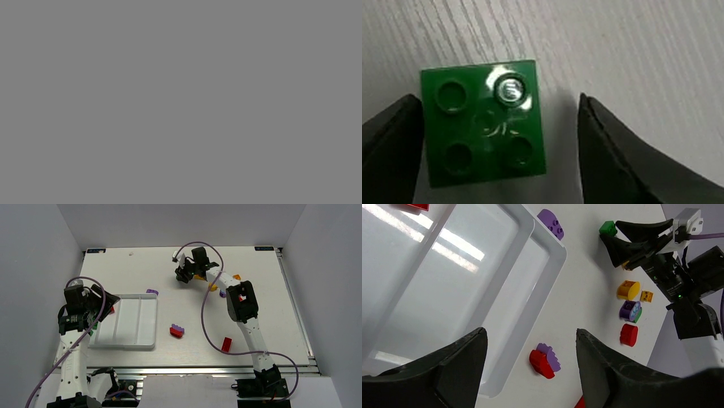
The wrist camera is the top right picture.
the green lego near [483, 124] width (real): 3 cm
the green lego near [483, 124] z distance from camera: 13 cm
